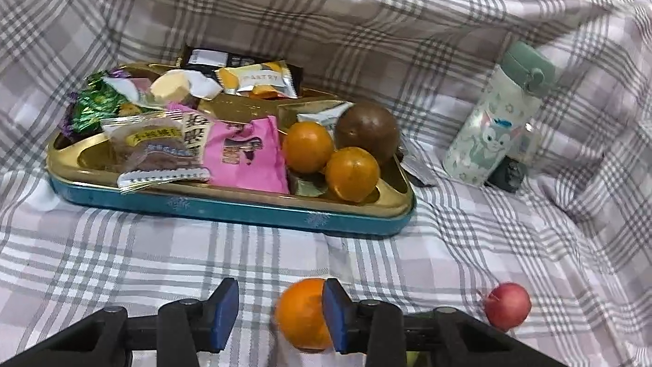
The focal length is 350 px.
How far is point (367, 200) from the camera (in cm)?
25.2
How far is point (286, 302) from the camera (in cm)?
18.3
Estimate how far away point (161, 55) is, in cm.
35.6
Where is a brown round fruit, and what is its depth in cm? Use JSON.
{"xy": [367, 131], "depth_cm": 27.6}
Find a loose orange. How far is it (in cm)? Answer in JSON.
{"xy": [304, 314], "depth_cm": 17.5}
